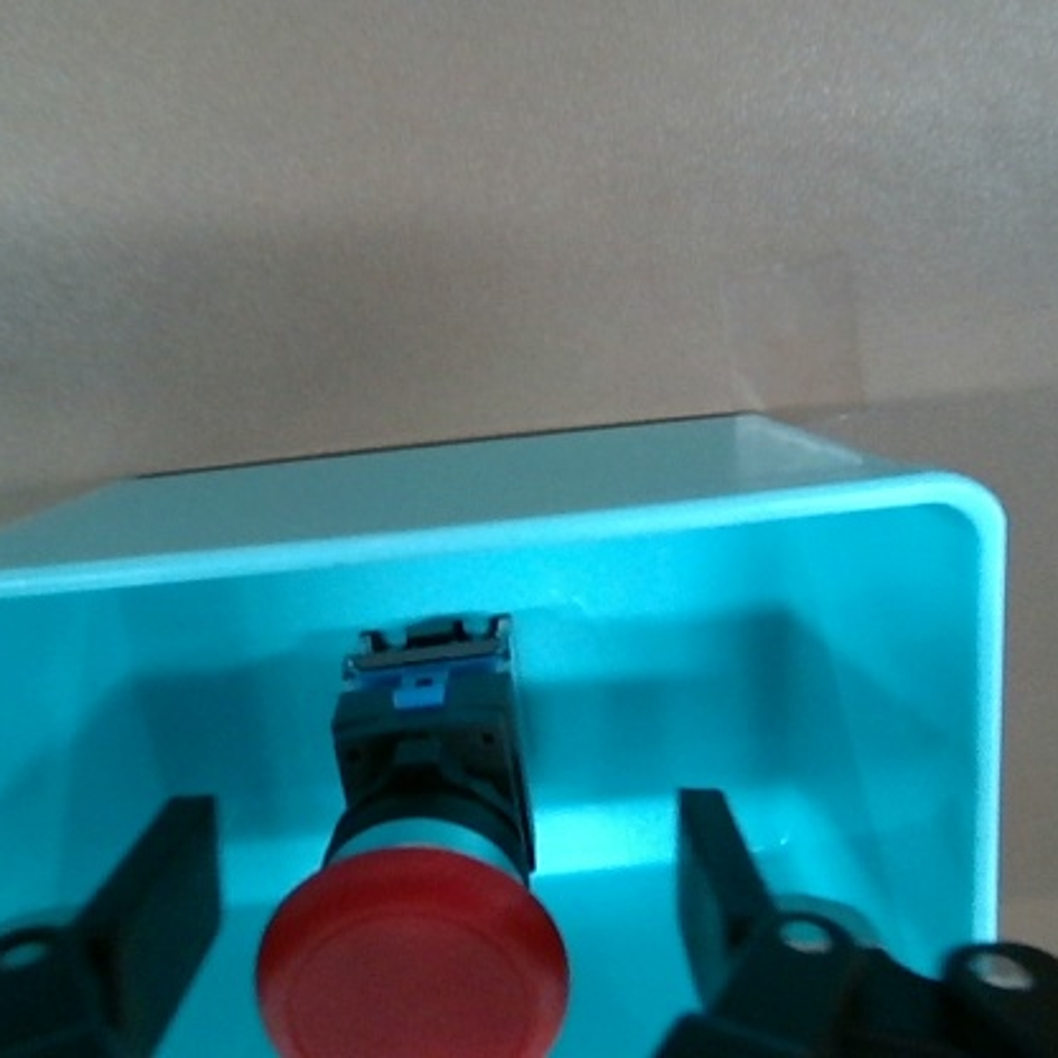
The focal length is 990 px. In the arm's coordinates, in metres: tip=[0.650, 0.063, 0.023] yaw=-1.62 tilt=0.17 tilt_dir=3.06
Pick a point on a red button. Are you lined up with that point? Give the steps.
Red button: pixel (413, 985)
Where the gripper would land: (460, 729)
Offset right in the image ~ -0.001 m
Offset up in the image ~ 0.014 m, ignoring height (the point only appears below the landing spot because of the viewpoint)
Image right, in the arm's axes = (cos(yaw), sin(yaw)) = (cos(-1.62), sin(-1.62)) = (-0.049, -0.999)
Image up, in the arm's axes = (-sin(yaw), cos(yaw)) = (0.999, -0.049)
Move = offset right * image right + offset up * image up = -0.001 * (-0.049, -0.999) + 0.014 * (0.999, -0.049) = (0.014, 0.000) m
Target = tip + move = (0.650, 0.063) + (0.014, 0.000) = (0.664, 0.063) m
Length of the move = sqrt(0.014**2 + 0.000**2) = 0.014 m
Lined up (within 0.02 m)? 0.014 < 0.02, so yes
